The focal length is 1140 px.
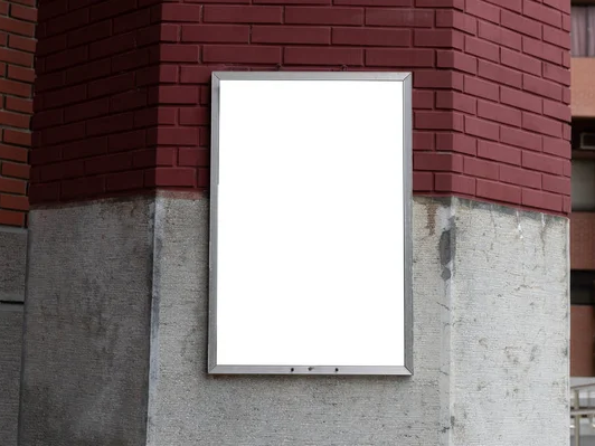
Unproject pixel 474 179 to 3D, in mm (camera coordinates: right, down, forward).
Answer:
(806, -198, 5206)

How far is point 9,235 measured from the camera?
578cm

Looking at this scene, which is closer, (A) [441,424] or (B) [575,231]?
(A) [441,424]

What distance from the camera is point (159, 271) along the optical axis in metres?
5.09

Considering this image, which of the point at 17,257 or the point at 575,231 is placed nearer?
the point at 17,257

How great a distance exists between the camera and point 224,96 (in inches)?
201

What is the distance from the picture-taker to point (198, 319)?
16.5 ft

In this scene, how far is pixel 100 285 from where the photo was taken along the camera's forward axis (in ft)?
17.5

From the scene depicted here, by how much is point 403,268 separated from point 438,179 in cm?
43

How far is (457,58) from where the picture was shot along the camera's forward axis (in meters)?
5.18

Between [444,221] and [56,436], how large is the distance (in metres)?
2.10

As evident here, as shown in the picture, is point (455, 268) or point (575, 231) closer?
point (455, 268)

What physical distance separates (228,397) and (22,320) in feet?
4.40

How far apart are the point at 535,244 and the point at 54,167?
239 cm

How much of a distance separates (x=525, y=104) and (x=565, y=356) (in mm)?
1224

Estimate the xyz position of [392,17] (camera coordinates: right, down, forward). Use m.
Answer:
(0.43, -0.93, 5.19)

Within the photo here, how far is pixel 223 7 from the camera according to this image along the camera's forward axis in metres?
5.19

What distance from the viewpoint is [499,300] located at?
5226mm

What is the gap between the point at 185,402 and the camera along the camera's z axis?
197 inches

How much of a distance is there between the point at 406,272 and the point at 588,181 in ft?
61.5

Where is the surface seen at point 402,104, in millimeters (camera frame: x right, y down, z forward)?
(466, -529, 5103)
